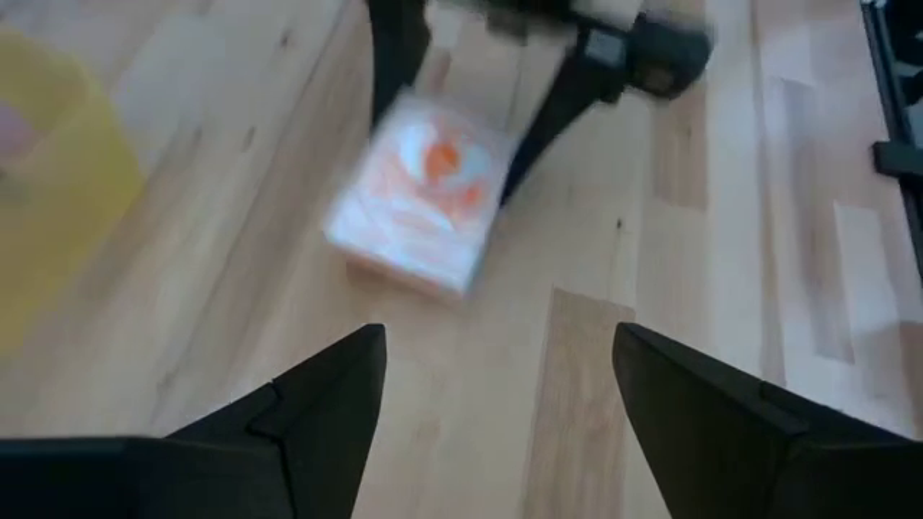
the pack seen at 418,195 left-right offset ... 3.2 cm to the left.
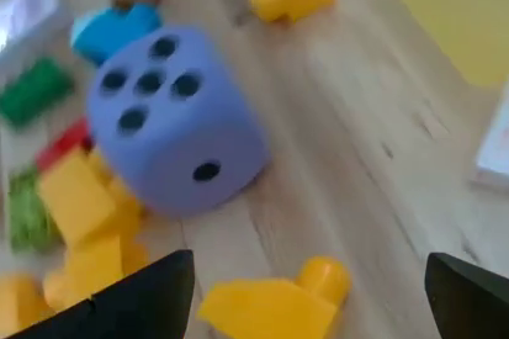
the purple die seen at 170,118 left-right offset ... 6.1 cm to the left.
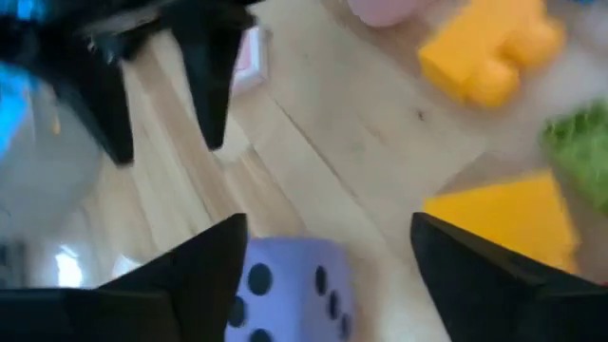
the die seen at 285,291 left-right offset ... 2.1 cm to the left.
